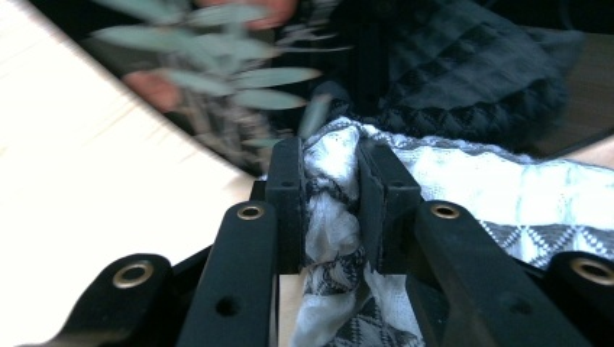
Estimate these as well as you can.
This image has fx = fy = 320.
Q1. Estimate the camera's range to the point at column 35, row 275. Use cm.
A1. 12.0 cm

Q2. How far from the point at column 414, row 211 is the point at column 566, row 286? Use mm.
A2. 32 mm

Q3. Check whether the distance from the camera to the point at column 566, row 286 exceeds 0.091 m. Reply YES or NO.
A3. NO

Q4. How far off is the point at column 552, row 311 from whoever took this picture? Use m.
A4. 0.046 m

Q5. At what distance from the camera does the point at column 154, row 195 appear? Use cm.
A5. 13.1 cm

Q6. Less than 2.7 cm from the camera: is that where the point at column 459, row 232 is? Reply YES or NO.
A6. NO

